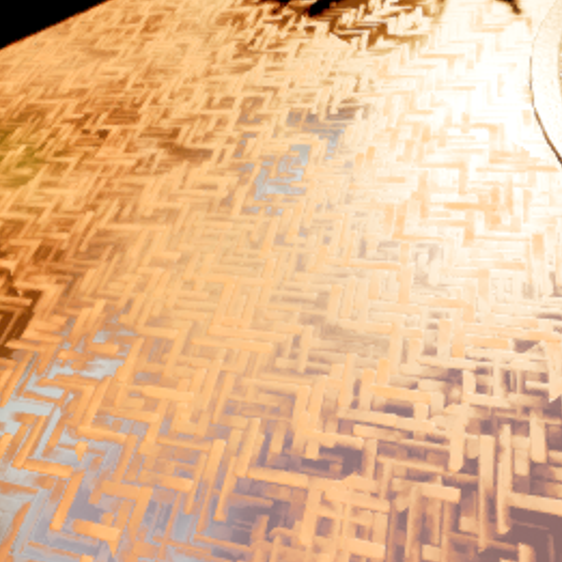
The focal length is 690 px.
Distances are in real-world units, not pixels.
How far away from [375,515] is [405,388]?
742 millimetres

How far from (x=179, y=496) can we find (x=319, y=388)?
101cm

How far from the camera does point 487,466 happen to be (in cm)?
400

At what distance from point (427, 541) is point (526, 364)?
1163mm

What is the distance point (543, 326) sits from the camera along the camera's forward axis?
444cm

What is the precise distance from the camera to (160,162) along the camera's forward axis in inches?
242

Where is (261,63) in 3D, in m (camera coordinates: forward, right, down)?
(6.88, -0.20, -2.27)

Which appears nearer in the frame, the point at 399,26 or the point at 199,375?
the point at 199,375

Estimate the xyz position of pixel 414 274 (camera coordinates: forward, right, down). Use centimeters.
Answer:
(485, 89, -8)

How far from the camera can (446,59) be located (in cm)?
632

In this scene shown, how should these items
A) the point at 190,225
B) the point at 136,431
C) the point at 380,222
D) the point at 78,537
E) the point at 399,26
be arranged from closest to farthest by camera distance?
1. the point at 78,537
2. the point at 136,431
3. the point at 380,222
4. the point at 190,225
5. the point at 399,26

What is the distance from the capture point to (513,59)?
614cm

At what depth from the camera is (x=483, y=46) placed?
634 cm

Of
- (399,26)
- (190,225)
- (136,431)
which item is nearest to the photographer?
(136,431)

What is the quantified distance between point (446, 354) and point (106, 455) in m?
2.15

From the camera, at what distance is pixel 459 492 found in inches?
155

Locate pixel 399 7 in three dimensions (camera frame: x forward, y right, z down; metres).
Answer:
(7.06, 1.27, -2.93)

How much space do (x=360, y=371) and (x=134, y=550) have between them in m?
1.62

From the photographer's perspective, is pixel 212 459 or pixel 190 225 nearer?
pixel 212 459

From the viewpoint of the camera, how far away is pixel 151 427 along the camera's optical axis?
448cm

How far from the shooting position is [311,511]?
401cm

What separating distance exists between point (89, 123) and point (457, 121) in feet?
11.8

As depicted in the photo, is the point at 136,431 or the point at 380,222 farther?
the point at 380,222
